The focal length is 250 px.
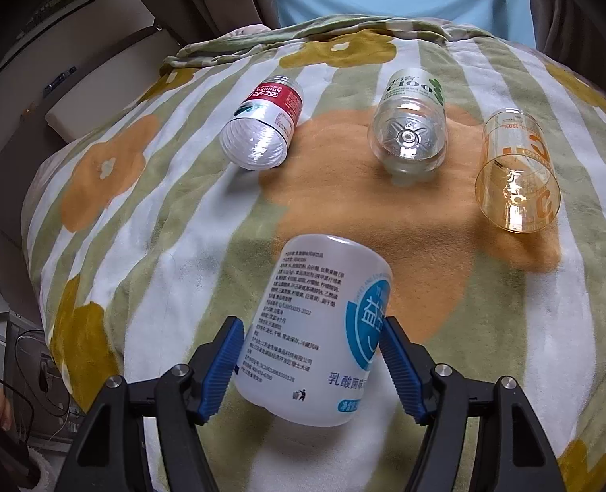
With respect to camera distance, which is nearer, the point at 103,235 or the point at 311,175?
the point at 311,175

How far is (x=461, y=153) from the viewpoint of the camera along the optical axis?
0.173 m

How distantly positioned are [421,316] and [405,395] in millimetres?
61

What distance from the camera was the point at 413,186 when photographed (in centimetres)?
17.2

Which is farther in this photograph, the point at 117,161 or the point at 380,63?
the point at 117,161

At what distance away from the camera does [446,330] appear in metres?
0.111

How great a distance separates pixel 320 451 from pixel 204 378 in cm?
8.1

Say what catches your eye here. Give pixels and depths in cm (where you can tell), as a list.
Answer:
- amber cup (515, 175)
- white cup (321, 330): 8.3 cm
- red label (281, 99): 21.3 cm
- green label (413, 87): 15.9 cm

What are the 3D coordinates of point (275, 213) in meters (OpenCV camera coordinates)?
(-0.021, -0.025, 0.189)

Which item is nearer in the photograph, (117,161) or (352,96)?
(352,96)

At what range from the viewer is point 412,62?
0.294 meters

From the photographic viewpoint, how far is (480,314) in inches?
4.20

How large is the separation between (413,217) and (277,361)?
0.421 feet

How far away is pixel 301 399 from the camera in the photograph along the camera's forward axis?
2.89 inches

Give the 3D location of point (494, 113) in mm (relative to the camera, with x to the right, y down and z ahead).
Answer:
(226, -164, 191)

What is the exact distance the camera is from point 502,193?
0.115 m

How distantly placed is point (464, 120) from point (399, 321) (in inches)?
9.07

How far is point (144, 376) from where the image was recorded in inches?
5.45
